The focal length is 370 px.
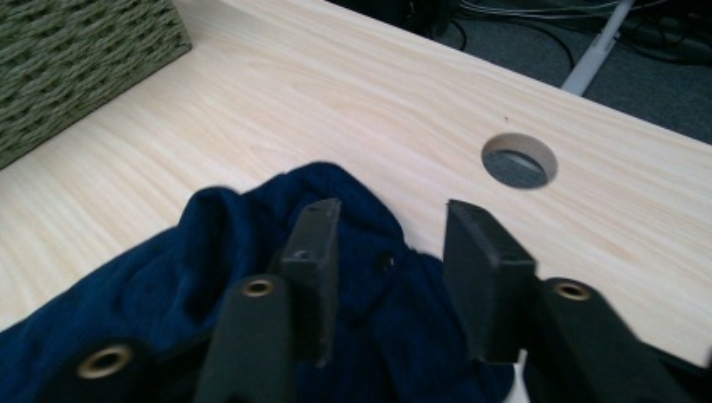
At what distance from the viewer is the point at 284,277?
71mm

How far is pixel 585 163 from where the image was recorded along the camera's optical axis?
0.797 ft

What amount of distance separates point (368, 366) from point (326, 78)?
8.88 inches

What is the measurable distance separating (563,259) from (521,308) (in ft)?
0.53

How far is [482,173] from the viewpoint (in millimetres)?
242

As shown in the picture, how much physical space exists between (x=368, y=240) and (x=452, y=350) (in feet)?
0.24

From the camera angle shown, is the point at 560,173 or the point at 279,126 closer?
the point at 560,173

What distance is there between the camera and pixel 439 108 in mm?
278

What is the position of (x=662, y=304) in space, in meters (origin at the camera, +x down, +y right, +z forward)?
(0.054, 0.161, 0.189)

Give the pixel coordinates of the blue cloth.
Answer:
(209, 277)

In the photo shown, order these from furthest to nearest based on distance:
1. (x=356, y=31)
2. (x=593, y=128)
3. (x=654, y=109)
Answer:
1. (x=654, y=109)
2. (x=356, y=31)
3. (x=593, y=128)

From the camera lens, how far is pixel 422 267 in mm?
200

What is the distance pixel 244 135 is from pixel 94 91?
0.13 metres

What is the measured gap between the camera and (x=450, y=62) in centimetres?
30.8

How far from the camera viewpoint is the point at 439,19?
1.51 metres

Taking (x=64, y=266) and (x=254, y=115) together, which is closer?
(x=64, y=266)

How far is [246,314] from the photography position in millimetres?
60

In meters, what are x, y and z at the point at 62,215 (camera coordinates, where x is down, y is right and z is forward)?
(0.010, -0.193, 0.240)
